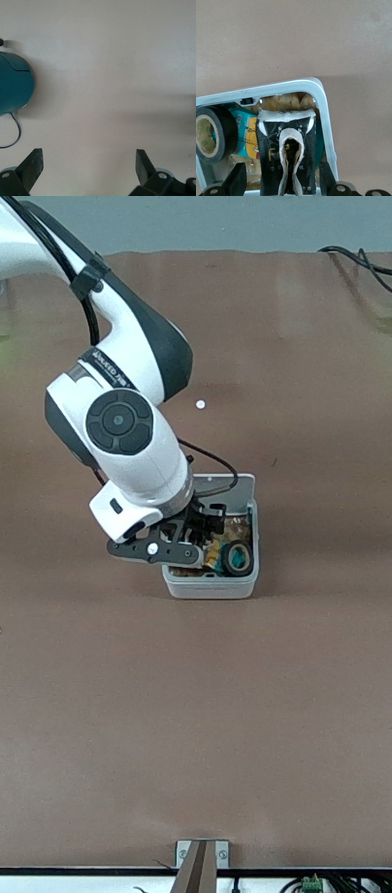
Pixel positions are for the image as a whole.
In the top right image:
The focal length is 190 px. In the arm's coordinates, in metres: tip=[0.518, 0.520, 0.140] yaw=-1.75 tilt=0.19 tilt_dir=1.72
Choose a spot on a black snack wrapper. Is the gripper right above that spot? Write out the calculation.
Black snack wrapper: at (269, 155)
Spot straight below the gripper: (282, 170)
Offset right in the picture ≈ -0.013 m
Offset up in the picture ≈ 0.013 m
Picture right, in the arm's axes = (cos(yaw), sin(yaw)) = (cos(-1.75), sin(-1.75)) = (-0.178, -0.984)
Picture up, in the arm's axes = (-sin(yaw), cos(yaw)) = (0.984, -0.178)
Move = offset right × picture right + offset up × picture up = -0.013 × (-0.178, -0.984) + 0.013 × (0.984, -0.178) = (0.015, 0.010) m
Goal = tip + move = (0.518, 0.520) + (0.015, 0.010) = (0.533, 0.530) m
Distance to move = √(0.015² + 0.010²) = 0.018 m
Lined up (within 0.02 m)? 0.018 < 0.02, so yes
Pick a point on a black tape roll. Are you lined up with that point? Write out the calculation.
Black tape roll: at (209, 132)
Spot straight below the gripper: (282, 170)
Offset right in the picture ≈ -0.085 m
Offset up in the picture ≈ 0.022 m
Picture right, in the arm's axes = (cos(yaw), sin(yaw)) = (cos(-1.75), sin(-1.75)) = (-0.178, -0.984)
Picture up, in the arm's axes = (-sin(yaw), cos(yaw)) = (0.984, -0.178)
Move = offset right × picture right + offset up × picture up = -0.085 × (-0.178, -0.984) + 0.022 × (0.984, -0.178) = (0.037, 0.080) m
Goal = tip + move = (0.518, 0.520) + (0.037, 0.080) = (0.555, 0.600) m
Distance to move = √(0.037² + 0.080²) = 0.088 m
Lined up (within 0.02 m)? 0.088 ≥ 0.02, so no
